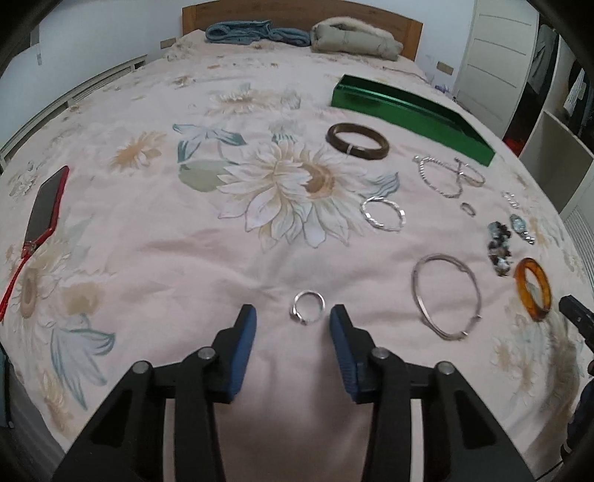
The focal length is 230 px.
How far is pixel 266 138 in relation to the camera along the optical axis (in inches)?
8.62

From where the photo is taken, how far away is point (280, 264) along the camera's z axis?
0.448ft

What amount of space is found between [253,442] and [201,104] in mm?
405

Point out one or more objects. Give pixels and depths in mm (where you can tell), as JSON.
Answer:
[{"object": "small silver ring", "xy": [307, 307]}, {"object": "bed", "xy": [167, 260], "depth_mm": 128}]

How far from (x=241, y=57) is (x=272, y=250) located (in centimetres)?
103.2

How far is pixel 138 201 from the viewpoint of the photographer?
6.06 inches

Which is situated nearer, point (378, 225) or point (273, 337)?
point (273, 337)

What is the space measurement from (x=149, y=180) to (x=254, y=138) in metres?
0.115

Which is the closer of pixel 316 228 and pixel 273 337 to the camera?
pixel 273 337

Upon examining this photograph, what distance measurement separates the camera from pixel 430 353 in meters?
0.111

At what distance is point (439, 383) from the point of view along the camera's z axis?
54 mm

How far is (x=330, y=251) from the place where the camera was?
0.145 m

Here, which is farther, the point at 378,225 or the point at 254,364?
the point at 378,225

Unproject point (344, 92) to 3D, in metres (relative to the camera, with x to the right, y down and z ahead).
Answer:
(0.075, -0.237, 0.277)

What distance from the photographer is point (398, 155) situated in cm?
23.2

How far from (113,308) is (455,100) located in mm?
2137

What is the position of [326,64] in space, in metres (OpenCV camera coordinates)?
(0.121, -0.697, 0.641)

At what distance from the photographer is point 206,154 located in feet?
0.637
